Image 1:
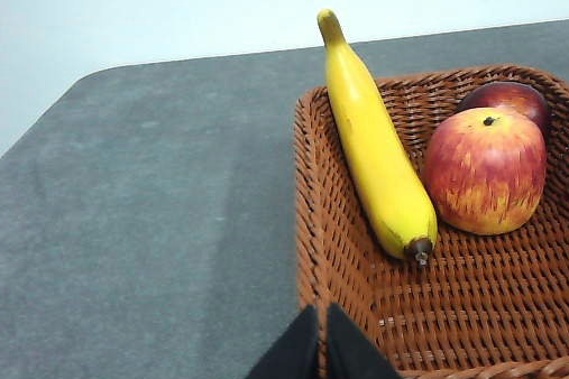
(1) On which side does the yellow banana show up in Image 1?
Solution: right
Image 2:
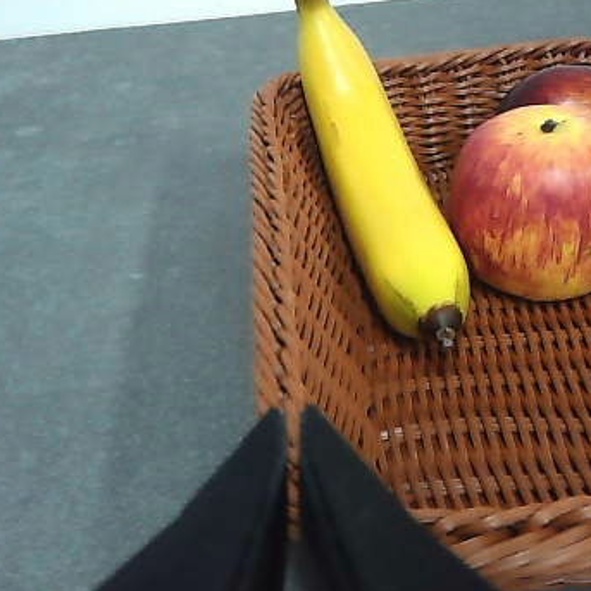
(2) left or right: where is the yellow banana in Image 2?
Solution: right
